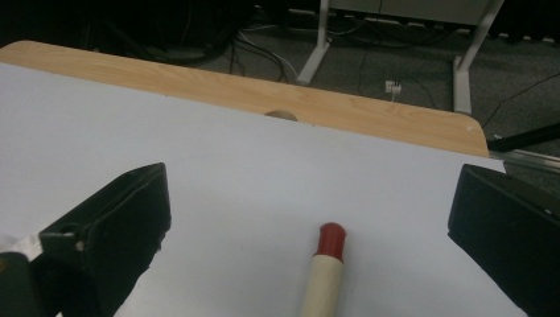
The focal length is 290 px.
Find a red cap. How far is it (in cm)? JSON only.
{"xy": [333, 234], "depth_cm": 22.1}
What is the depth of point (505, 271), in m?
0.070
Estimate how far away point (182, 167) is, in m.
0.300
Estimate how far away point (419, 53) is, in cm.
162.7
